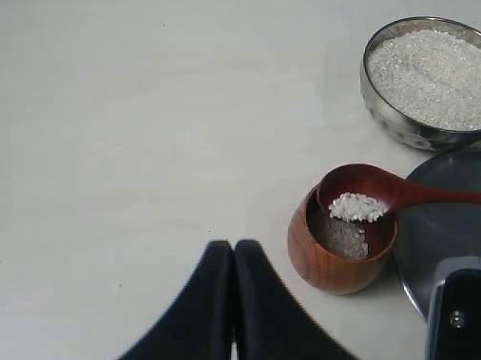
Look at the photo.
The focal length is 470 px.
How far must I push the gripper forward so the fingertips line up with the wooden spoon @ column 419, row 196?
19.0 centimeters along the approach axis.
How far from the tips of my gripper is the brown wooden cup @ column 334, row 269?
My estimate: 22.0 centimeters.
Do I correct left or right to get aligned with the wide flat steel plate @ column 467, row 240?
Right, as far as I can tell.
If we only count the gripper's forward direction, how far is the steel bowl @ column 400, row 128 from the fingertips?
Estimated 28.9 centimeters.
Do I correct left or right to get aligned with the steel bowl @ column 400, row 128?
For the steel bowl @ column 400, row 128, it's right.
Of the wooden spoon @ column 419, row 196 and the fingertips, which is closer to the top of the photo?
The wooden spoon @ column 419, row 196 is closer to the top edge than the fingertips.
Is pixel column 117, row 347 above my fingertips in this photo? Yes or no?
No.
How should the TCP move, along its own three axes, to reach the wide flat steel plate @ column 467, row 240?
It's 20.0 centimeters to the right, 13.8 centimeters down and 24.6 centimeters forward.
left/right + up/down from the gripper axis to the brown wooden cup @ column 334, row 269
Aligning the claw with the brown wooden cup @ column 334, row 269 in the gripper's frame takes 7.1 centimeters to the right and 11.6 centimeters down.
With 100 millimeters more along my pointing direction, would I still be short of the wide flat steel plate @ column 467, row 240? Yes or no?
yes
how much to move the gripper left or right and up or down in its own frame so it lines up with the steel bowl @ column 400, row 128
Aligning the claw with the steel bowl @ column 400, row 128 in gripper coordinates takes 14.9 centimeters to the right and 5.3 centimeters down.
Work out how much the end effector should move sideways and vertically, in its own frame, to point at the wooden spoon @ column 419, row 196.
Aligning the claw with the wooden spoon @ column 419, row 196 in the tool frame takes 13.0 centimeters to the right and 7.0 centimeters down.
